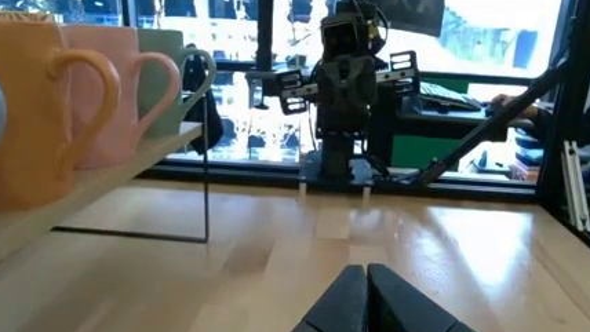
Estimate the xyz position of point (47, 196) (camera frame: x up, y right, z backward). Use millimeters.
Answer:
(-18, -141, -261)

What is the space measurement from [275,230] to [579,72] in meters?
0.525

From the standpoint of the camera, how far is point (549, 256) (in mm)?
546

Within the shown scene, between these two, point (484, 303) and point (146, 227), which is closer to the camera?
point (484, 303)

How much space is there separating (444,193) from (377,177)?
119 mm

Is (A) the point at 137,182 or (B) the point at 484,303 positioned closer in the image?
(B) the point at 484,303

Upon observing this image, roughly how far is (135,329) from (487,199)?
59.8 cm

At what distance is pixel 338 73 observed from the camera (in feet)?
1.856

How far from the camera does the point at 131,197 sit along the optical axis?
705 millimetres

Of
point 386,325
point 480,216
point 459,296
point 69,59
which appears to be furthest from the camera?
point 480,216

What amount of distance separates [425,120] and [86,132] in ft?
3.538

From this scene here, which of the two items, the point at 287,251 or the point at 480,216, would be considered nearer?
the point at 287,251

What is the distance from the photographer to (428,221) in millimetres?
652

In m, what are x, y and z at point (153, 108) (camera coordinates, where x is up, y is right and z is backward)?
(0.044, -0.109, -0.358)

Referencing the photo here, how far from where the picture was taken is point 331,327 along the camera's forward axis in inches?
2.74

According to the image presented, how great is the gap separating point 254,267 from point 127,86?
24.9cm

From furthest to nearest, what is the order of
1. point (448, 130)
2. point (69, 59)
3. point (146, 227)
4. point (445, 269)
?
point (448, 130) > point (146, 227) > point (445, 269) > point (69, 59)

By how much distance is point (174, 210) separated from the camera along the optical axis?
660 mm

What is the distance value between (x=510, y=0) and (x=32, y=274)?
2228 millimetres

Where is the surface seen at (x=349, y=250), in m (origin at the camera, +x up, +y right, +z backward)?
(-0.105, 0.069, -0.549)

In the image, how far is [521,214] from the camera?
69.4 centimetres

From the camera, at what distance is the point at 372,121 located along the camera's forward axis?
1257 millimetres

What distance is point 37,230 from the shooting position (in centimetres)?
24.5
